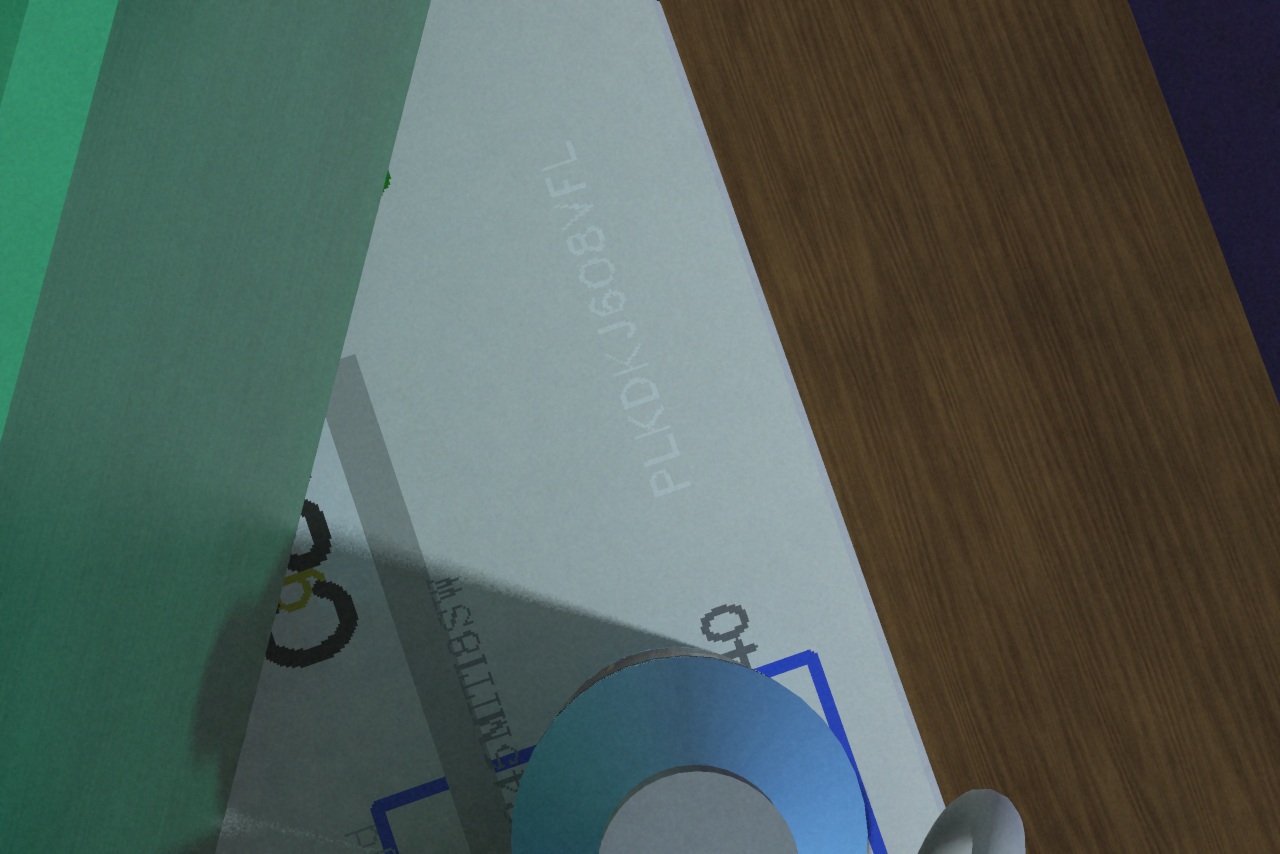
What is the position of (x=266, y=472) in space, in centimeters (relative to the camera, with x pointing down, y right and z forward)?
(0.9, -7.6, 41.3)

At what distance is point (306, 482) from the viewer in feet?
1.517

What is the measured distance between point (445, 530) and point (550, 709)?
0.047 m

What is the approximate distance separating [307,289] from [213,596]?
65mm

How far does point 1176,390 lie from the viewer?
114.4 centimetres

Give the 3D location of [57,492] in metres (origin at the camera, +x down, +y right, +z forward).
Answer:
(0.009, -0.078, 0.274)

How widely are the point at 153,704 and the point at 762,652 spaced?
15.3 centimetres

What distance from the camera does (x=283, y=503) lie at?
44.0 centimetres

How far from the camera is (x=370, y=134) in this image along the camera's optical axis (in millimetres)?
439

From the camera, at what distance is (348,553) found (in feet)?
1.522

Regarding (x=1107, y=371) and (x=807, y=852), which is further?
(x=1107, y=371)

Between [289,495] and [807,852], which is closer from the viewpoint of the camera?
[807,852]

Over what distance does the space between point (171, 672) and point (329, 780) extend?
0.098 metres

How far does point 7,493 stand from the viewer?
253 mm

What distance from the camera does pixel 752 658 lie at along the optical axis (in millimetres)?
462

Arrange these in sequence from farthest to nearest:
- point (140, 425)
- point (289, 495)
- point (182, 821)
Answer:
point (289, 495) → point (182, 821) → point (140, 425)

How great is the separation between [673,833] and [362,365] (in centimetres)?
19.7

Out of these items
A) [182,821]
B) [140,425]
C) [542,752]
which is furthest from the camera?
[182,821]

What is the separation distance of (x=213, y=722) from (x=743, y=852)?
15.9cm

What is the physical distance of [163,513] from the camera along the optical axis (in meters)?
0.335

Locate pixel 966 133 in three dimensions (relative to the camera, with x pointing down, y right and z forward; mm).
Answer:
(-167, 185, 1157)

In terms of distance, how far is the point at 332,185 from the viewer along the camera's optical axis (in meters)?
0.411
